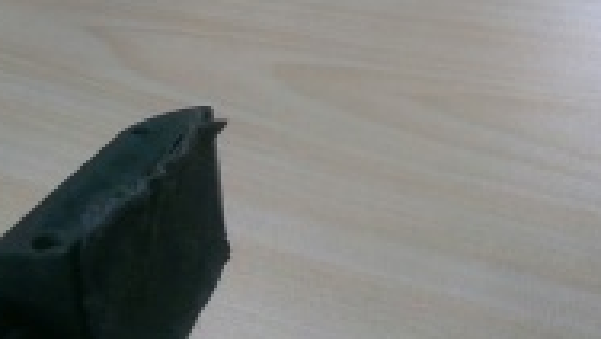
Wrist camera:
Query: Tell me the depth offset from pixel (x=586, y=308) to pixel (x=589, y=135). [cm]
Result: 3.4 centimetres
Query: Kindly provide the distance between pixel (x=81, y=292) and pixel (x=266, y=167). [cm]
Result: 13.3 centimetres
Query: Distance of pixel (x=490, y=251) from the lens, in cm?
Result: 16.4 centimetres
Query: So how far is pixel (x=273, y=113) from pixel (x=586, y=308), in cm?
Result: 11.1 centimetres
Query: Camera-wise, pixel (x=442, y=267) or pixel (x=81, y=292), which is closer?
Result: pixel (x=81, y=292)
